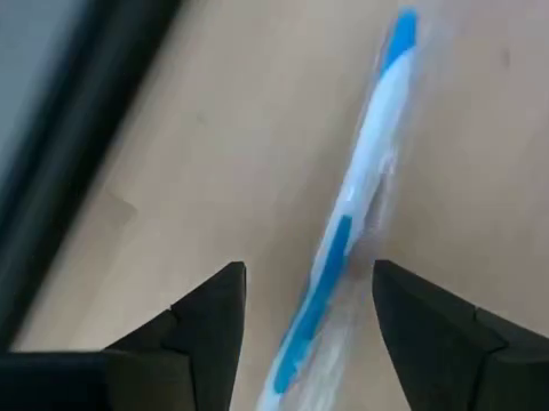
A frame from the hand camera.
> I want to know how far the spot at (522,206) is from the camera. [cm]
10.2 centimeters
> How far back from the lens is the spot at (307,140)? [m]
0.111 meters
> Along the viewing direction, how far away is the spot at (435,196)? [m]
0.106 meters
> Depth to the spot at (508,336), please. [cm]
6.3 centimeters
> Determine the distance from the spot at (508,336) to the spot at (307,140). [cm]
7.0 centimeters
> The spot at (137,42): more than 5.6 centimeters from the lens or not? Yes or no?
yes
